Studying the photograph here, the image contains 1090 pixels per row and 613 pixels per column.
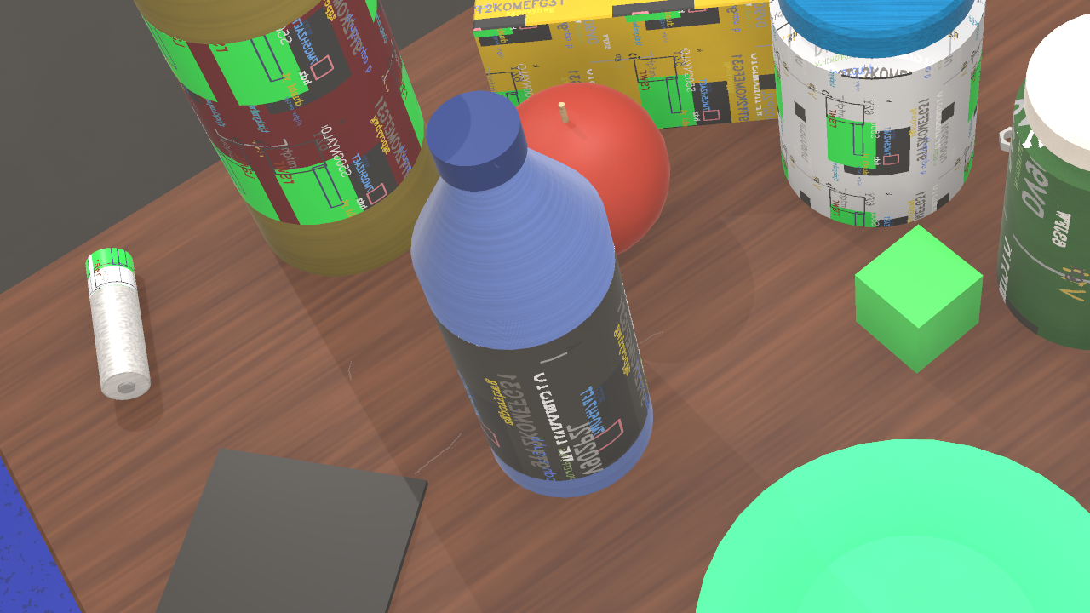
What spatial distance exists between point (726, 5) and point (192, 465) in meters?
0.30

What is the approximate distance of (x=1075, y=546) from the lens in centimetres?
58.1

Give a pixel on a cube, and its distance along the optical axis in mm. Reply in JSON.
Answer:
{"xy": [918, 298], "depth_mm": 623}

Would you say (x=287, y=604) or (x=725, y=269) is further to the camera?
(x=725, y=269)

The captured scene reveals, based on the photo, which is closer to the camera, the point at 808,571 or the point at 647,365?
the point at 808,571

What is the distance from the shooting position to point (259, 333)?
0.71m

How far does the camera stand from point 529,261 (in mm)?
522

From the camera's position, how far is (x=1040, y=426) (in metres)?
0.62

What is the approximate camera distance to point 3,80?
104.3 centimetres

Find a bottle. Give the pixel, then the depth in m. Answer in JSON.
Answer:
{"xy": [530, 302], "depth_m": 0.528}

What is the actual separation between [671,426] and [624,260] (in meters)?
0.09

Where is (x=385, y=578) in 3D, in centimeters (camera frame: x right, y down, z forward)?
(-6.3, 10.7, 63.2)

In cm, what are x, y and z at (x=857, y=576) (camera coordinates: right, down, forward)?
(11.6, 10.1, 59.8)

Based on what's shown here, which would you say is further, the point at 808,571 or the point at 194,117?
the point at 194,117

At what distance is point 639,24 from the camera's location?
67.6 cm

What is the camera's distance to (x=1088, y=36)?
56.0 centimetres

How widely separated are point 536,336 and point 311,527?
0.16 metres

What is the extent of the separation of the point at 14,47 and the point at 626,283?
529 millimetres

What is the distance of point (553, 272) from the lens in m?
0.53
